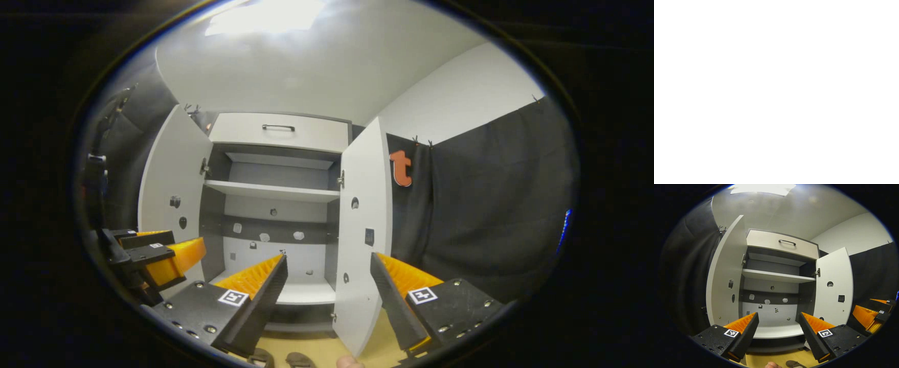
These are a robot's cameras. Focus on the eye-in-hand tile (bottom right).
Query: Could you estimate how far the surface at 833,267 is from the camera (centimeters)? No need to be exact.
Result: Approximately 38 centimeters.
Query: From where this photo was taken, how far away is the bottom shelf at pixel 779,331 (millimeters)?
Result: Approximately 480 millimeters.
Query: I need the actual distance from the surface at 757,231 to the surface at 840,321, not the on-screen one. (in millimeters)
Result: Approximately 783 millimeters.
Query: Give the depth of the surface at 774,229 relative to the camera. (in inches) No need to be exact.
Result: Approximately 74 inches.
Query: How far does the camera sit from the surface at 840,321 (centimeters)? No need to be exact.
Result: Approximately 25 centimeters.
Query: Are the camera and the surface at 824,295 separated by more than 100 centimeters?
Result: No.
